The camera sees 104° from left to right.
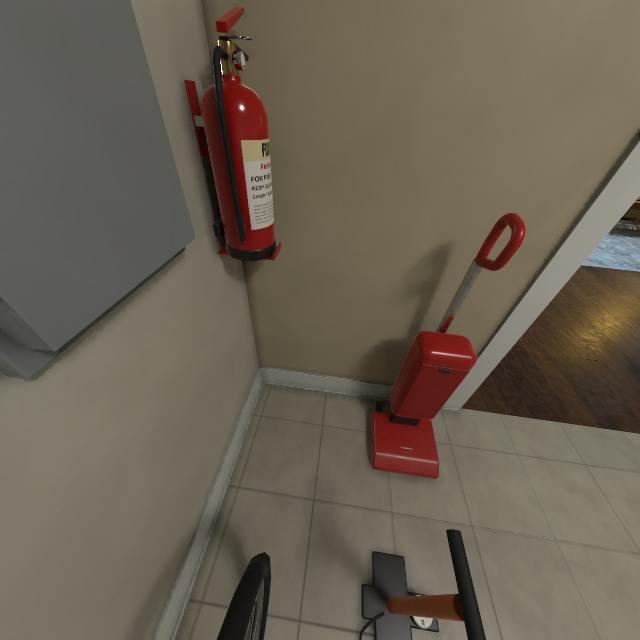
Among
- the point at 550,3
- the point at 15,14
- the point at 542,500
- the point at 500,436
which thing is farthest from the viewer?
the point at 500,436

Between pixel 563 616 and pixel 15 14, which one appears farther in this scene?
pixel 563 616

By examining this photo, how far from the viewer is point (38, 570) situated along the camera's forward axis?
1.200ft

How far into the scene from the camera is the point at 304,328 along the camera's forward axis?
3.842ft

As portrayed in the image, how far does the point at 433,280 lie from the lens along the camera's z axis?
0.929 meters

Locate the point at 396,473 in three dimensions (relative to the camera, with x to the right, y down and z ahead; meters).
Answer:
(0.355, 0.713, 1.157)

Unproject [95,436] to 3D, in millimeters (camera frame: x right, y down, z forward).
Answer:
(-389, 202, 431)

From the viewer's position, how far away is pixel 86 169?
11.48 inches

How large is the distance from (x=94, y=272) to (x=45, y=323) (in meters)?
0.080

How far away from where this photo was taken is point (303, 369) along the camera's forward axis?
137.6 cm

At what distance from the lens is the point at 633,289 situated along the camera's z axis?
2.613 m

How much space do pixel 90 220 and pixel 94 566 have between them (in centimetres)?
61.8

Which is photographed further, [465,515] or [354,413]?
[354,413]

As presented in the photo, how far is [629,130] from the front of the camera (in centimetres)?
60.5

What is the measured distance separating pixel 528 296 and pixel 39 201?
1228 mm

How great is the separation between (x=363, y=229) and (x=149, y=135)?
61.4 centimetres

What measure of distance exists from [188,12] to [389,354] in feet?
4.042

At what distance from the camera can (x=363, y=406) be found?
1403 mm

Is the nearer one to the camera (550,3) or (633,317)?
(550,3)

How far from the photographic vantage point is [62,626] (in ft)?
1.362

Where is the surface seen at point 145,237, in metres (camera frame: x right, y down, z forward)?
(-0.274, -0.130, 0.391)

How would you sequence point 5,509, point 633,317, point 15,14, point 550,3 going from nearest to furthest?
point 15,14 < point 5,509 < point 550,3 < point 633,317

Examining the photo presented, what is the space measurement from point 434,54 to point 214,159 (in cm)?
55.4
